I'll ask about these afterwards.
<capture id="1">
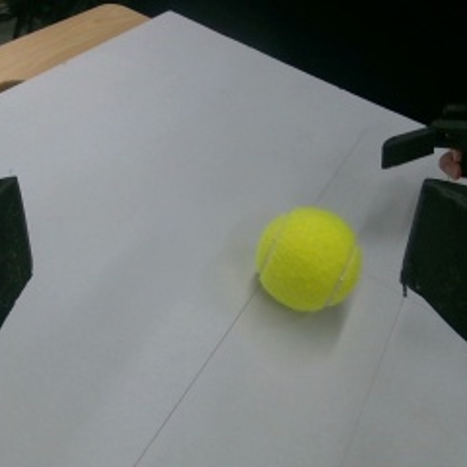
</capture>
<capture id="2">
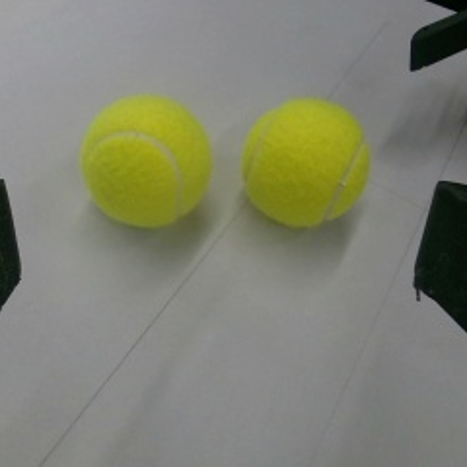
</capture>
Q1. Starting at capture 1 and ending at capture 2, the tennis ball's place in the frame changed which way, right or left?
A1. Left

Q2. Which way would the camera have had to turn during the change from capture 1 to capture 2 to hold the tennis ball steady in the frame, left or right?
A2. Left

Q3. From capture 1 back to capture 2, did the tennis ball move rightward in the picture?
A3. No

